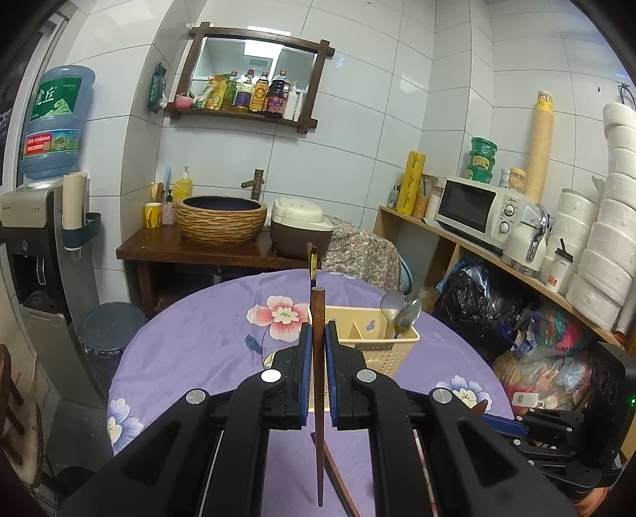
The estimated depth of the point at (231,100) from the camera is 89.0 cm.
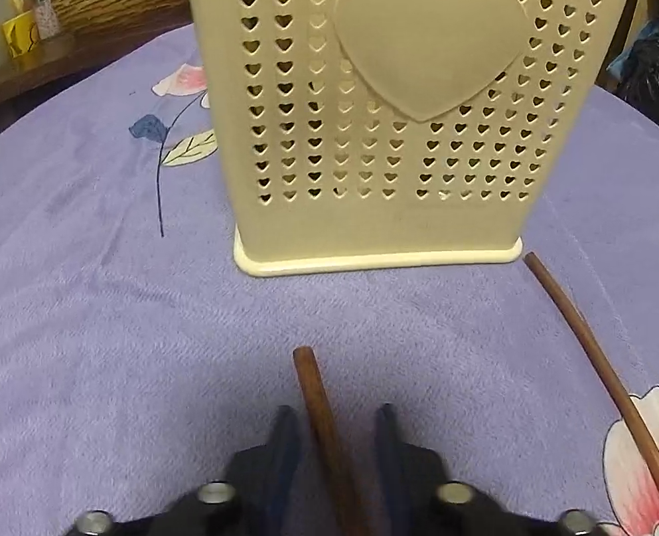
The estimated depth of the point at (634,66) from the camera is 52.2 cm.
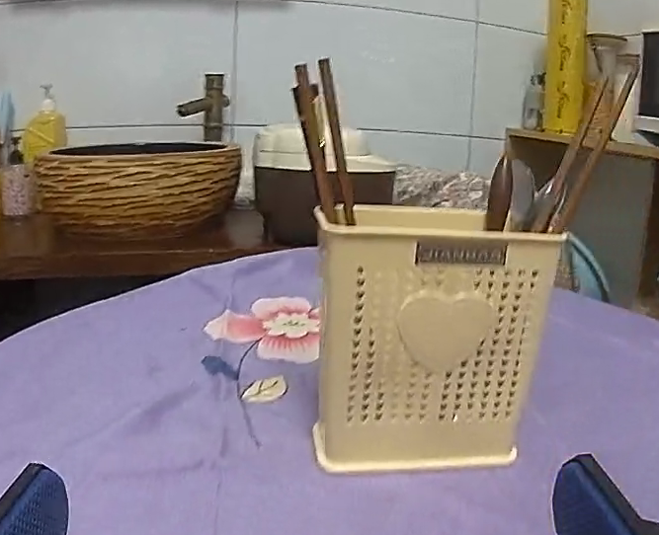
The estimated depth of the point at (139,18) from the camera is 122.7 cm.
